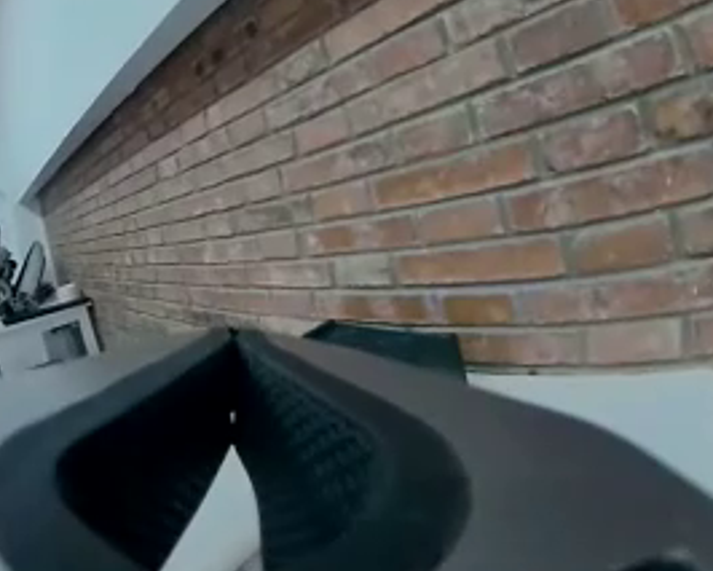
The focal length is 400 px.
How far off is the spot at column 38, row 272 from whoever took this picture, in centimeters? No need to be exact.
192 centimeters
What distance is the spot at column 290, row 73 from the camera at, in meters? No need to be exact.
0.61 meters
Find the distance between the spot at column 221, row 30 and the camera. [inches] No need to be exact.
26 inches
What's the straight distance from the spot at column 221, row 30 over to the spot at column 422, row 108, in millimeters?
465 millimeters
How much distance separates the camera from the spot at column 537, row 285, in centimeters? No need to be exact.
53 centimeters
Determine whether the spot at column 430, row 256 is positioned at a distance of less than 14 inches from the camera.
no
